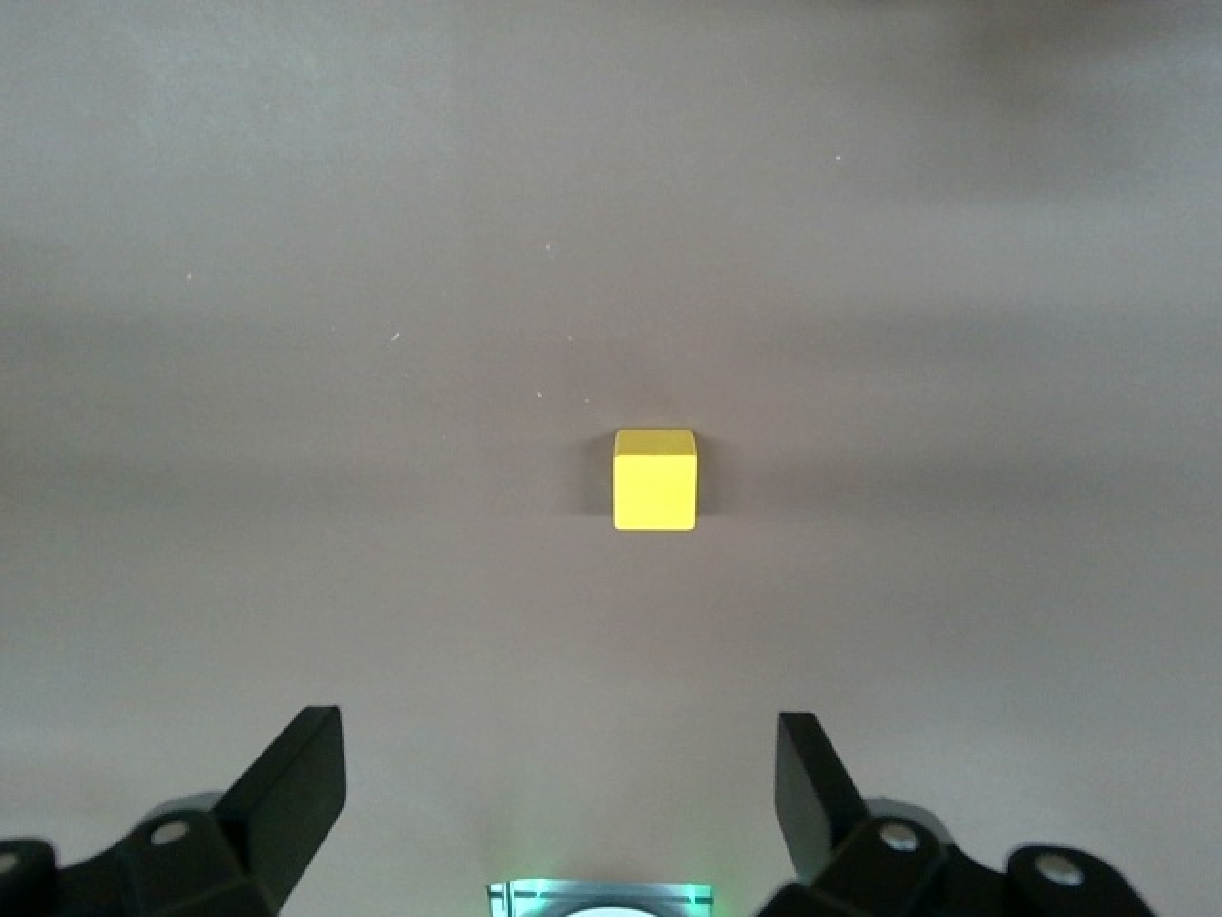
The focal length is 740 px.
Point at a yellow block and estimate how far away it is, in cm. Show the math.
Pixel: (655, 459)
Opposite edges: (654, 430), (654, 530)
Size in the image = 530 - 430 = 100 px
Physical size ≈ 6.3 cm
Depth = focal length · physical size / size in the image = 740 · 6.3 / 100 = 46.6 cm
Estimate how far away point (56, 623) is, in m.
0.55
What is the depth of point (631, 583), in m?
0.52
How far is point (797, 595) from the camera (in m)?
0.52
